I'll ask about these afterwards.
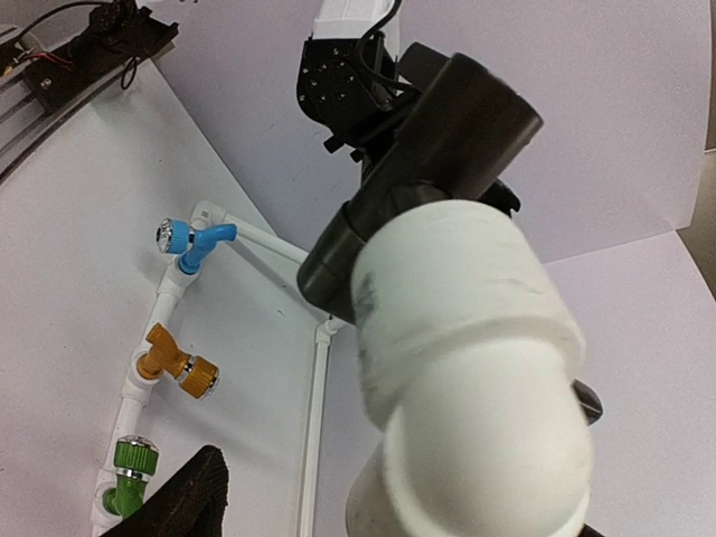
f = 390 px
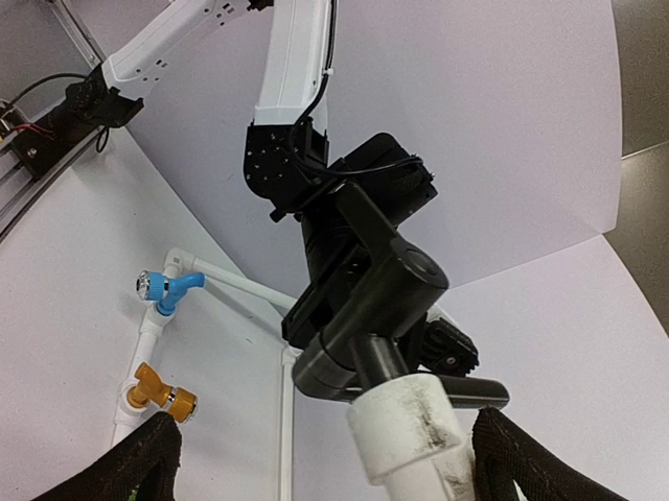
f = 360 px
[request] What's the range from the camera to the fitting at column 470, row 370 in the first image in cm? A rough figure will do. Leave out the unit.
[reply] 4
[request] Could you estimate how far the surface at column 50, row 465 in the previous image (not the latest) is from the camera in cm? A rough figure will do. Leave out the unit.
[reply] 26
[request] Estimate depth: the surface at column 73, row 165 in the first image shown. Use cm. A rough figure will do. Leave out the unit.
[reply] 37
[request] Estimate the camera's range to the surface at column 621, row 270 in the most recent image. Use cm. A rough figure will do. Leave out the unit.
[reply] 70
